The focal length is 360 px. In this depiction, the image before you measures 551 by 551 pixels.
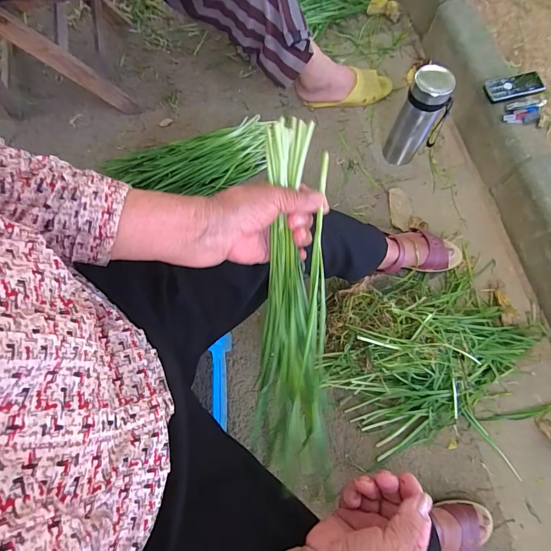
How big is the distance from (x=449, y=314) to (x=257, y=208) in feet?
1.989

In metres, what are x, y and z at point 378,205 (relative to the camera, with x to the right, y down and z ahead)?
(0.261, -0.177, 0.920)

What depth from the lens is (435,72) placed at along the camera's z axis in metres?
0.764

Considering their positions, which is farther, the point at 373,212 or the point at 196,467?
the point at 373,212

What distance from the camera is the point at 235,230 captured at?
1.107 feet

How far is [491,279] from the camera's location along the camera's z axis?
0.856 meters

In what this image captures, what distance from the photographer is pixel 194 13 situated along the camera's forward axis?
2.691 feet

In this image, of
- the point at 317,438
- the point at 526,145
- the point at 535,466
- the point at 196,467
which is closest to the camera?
the point at 196,467

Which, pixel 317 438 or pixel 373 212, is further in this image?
pixel 373 212

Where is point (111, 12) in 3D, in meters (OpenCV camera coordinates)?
(-0.476, -0.762, 1.067)

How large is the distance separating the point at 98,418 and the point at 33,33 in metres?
0.860

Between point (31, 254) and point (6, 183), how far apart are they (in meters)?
0.075

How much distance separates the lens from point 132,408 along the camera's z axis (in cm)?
29.1

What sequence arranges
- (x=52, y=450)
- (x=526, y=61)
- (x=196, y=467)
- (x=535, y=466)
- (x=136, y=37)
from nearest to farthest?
(x=52, y=450), (x=196, y=467), (x=535, y=466), (x=526, y=61), (x=136, y=37)

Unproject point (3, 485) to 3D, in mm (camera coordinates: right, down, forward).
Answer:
(-136, 105, 182)

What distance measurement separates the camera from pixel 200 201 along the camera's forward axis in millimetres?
332

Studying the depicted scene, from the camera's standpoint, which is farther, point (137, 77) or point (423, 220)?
point (137, 77)

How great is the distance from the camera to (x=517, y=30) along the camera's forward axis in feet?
3.326

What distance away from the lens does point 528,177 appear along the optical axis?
800mm

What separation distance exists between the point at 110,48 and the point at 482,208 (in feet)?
3.708

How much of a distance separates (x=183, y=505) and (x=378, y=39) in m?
1.281

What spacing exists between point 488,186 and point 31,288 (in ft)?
3.274

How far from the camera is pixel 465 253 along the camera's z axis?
875 mm
